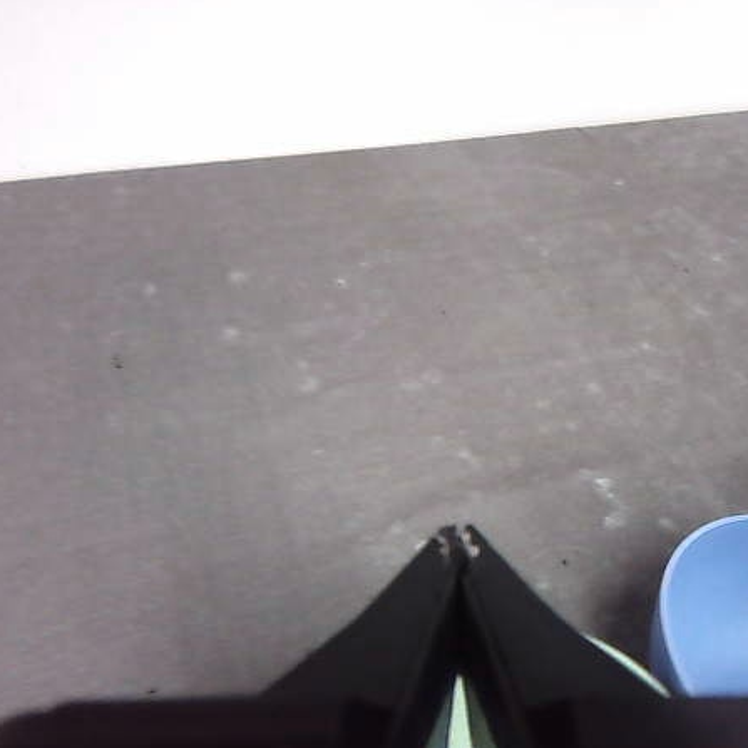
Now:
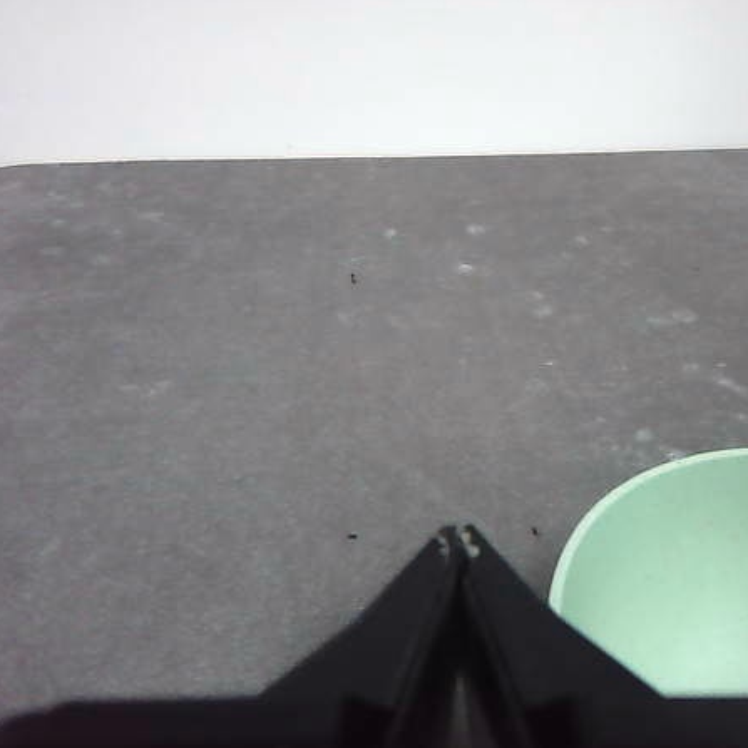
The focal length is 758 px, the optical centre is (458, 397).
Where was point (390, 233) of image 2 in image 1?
[150, 290]
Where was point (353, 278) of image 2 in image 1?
[117, 361]
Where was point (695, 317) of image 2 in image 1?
[441, 376]
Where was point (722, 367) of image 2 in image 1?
[461, 436]
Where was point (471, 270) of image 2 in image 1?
[236, 336]
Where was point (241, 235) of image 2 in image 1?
out of view
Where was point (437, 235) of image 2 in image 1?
[200, 288]
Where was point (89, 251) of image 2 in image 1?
out of view
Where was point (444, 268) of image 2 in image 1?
[210, 337]
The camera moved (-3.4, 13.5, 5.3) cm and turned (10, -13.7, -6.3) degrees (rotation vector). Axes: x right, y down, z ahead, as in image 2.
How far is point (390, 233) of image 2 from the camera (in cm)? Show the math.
Match in image 1: (150, 290)
Lens distortion: small
Without the rotation = (150, 290) rotated by (-10, 13.7, 6.3) degrees = (354, 405)
Disparity in y = 405 − 233 = 172 px
Pixels from centre = 405 − 397 = 8 px
Depth = (focal length × move down − pixels from centre × move ahead) / disparity = (758 × 13.5 − 8 × 5.3) / 172 = (10233 − 42.4) / 172 = 10190.6 / 172 = 59.2 cm
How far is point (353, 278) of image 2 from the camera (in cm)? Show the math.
Match in image 1: (117, 361)
Lens distortion: small
Without the rotation = (117, 361) rotated by (-10, 13.7, 6.3) degrees = (315, 467)
Disparity in y = 467 − 278 = 189 px
Pixels from centre = 467 − 397 = 70 px
Depth = (focal length × move down − pixels from centre × move ahead) / disparity = (758 × 13.5 − 70 × 5.3) / 189 = (10233 − 371) / 189 = 9862 / 189 = 52.2 cm
